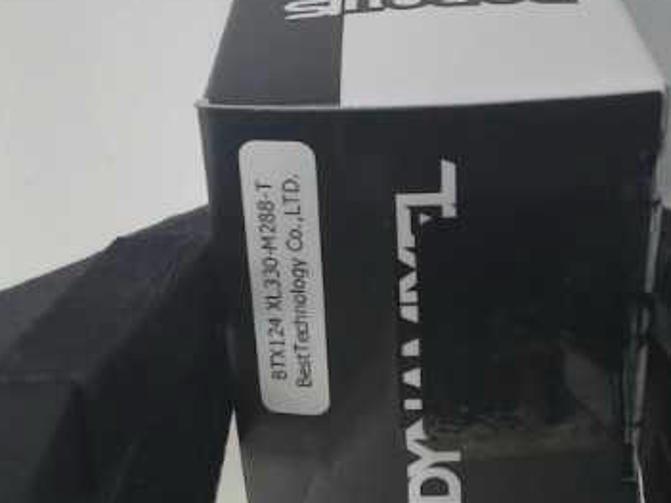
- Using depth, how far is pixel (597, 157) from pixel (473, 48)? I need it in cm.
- 1.8 centimetres or so.
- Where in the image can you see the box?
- (431, 301)
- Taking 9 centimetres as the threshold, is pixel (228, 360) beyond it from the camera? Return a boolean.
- True
